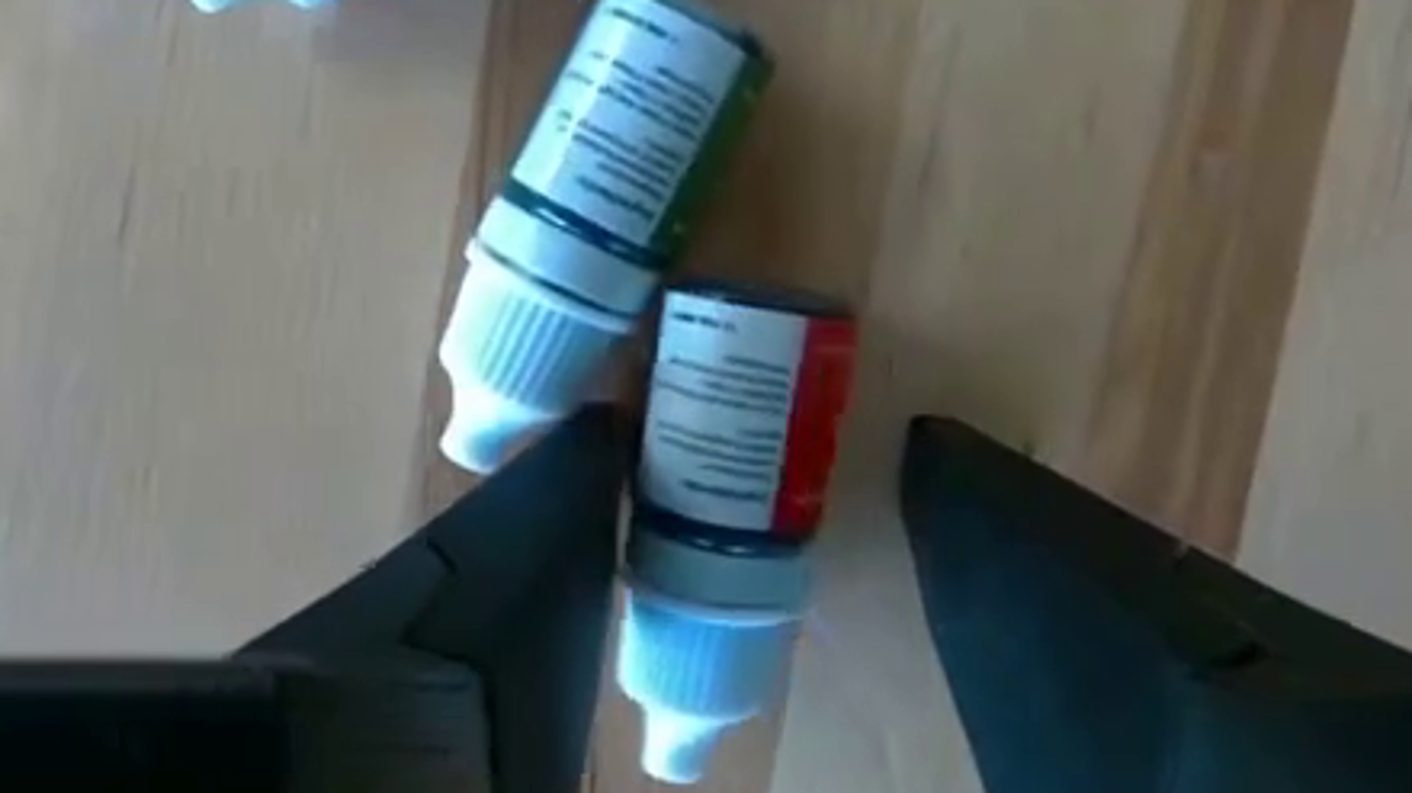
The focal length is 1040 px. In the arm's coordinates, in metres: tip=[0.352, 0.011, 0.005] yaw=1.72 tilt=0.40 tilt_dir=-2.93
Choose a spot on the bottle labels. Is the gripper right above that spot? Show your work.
Bottle labels: pixel (733, 409)
Spot straight below the gripper: (787, 462)
Gap right in the image ≈ -0.006 m
Gap up in the image ≈ 0.007 m
Image right, in the arm's axes = (cos(yaw), sin(yaw)) = (cos(1.72), sin(1.72)) = (-0.149, 0.989)
Image up, in the arm's axes = (-sin(yaw), cos(yaw)) = (-0.989, -0.149)
Move = gap right × image right + gap up × image up = -0.006 × (-0.149, 0.989) + 0.007 × (-0.989, -0.149) = (-0.006, -0.007) m
Target = tip + move = (0.352, 0.011) + (-0.006, -0.007) = (0.346, 0.004) m
Length of the move = √((-0.006)² + (-0.007)²) = 0.009 m
Lined up (within 0.02 m)? 0.009 < 0.02, so yes
